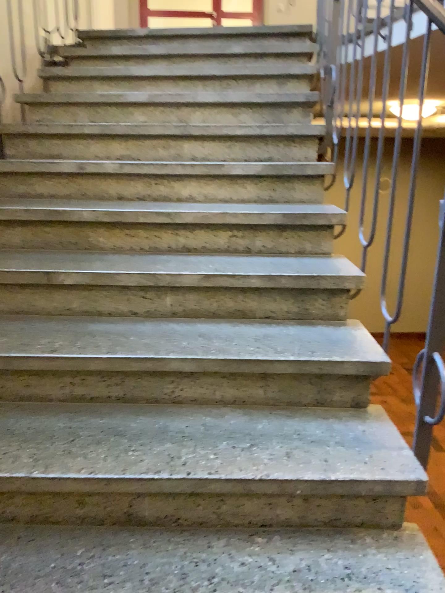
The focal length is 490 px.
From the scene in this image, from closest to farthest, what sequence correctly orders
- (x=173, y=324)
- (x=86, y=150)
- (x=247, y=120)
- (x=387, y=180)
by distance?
(x=387, y=180)
(x=173, y=324)
(x=86, y=150)
(x=247, y=120)

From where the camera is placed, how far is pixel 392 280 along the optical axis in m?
1.36

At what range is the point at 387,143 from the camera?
1.43m

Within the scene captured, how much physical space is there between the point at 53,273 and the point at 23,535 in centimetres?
80

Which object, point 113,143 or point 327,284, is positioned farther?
point 113,143

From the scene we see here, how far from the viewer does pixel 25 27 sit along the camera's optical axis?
10.4ft

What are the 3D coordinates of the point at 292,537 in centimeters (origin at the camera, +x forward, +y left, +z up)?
(116, -17, -58)

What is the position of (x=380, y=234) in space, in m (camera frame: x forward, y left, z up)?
(1.44, -0.46, 0.16)

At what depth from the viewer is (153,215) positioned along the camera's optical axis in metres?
2.01

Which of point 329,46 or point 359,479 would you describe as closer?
point 359,479

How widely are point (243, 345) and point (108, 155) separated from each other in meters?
1.34

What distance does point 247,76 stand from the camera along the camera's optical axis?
9.43 ft

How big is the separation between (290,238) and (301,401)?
0.69m

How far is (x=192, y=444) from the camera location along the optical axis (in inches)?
48.7

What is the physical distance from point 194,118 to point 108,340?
59.2 inches

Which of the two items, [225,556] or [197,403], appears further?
[197,403]

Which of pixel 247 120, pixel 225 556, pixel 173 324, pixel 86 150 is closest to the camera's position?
pixel 225 556

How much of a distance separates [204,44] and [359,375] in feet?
8.65

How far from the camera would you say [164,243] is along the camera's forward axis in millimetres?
1864

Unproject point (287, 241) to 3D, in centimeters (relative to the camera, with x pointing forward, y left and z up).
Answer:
(188, -25, 19)

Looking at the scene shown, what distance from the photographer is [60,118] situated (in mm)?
2535

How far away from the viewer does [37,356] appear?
1.40 meters

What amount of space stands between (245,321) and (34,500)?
2.64ft
